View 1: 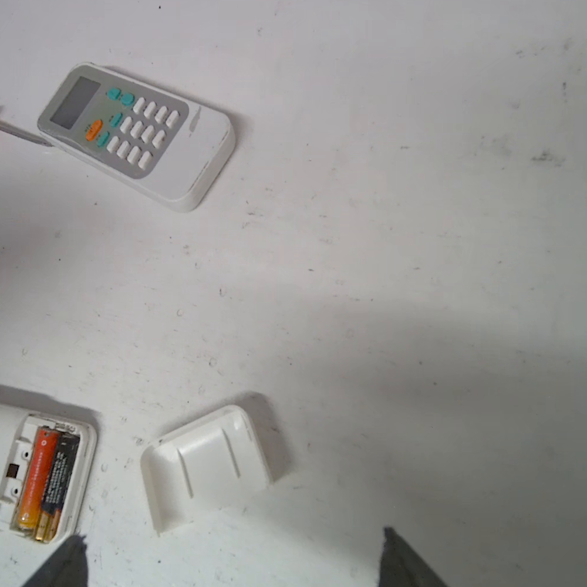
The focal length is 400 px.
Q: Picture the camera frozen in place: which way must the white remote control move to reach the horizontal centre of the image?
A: right
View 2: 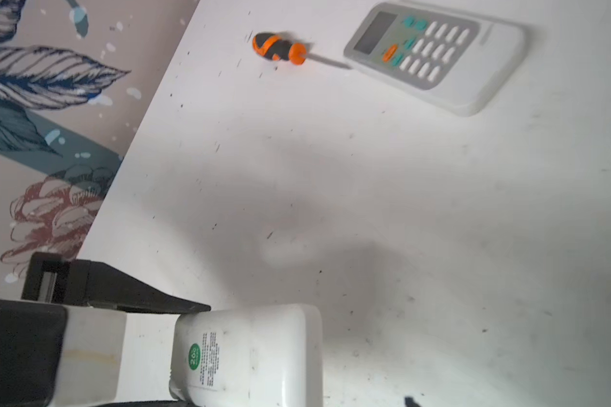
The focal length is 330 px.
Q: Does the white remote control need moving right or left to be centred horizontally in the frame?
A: left
